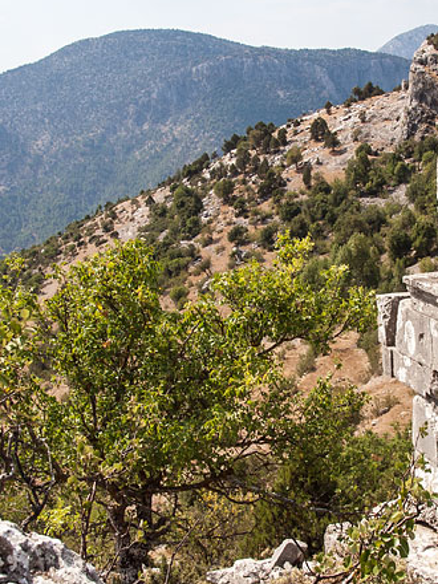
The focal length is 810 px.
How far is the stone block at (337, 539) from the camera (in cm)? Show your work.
Edges: (338, 522), (338, 556)
True size ≈ 28.5 cm
Apparent size = 556 - 522 = 34 px
Distance = focal length * true size / apparent size = 810 * 28.5 / 34 = 679.0 cm
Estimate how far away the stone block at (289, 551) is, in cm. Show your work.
Edges: (271, 556), (306, 556)
True size ≈ 33.5 cm
Apparent size = 306 - 271 = 35 px
Distance = focal length * true size / apparent size = 810 * 33.5 / 35 = 775.3 cm
